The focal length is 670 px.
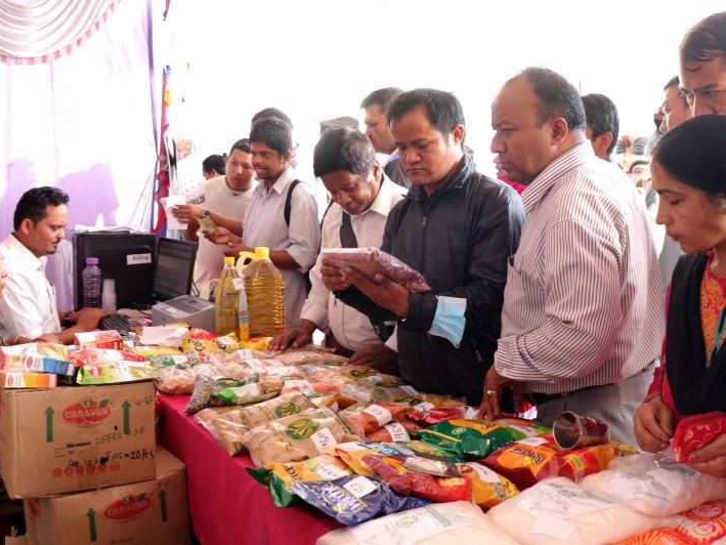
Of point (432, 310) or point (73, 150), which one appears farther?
point (73, 150)

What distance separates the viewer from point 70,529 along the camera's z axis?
179cm

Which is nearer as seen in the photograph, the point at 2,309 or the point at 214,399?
the point at 214,399

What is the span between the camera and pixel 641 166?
162 inches

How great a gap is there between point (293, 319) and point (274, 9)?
4.50m

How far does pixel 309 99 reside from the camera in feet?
23.8

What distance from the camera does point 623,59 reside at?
4251 millimetres

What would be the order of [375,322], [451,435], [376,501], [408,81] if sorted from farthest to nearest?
[408,81] → [375,322] → [451,435] → [376,501]

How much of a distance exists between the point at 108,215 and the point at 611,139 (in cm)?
368

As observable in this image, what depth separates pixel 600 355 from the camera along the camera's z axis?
65.1 inches

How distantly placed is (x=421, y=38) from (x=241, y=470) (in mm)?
5457

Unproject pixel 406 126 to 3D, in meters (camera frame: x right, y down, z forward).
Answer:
(0.14, -0.46, 2.14)

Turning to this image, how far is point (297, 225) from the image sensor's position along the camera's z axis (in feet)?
11.7

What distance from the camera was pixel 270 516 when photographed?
1423 mm

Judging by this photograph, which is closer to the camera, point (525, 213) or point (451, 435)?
point (451, 435)

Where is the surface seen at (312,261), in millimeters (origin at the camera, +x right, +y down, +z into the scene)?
(-269, -57, 3565)

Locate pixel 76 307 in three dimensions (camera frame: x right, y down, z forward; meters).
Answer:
(-1.77, 0.22, 4.03)

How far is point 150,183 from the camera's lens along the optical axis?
5.35m

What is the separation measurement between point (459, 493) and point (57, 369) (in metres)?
1.13

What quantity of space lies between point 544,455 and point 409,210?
117 cm

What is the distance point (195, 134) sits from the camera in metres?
6.55

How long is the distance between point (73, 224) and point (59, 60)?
1184 mm

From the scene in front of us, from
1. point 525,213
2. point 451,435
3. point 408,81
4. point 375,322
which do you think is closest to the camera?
point 451,435
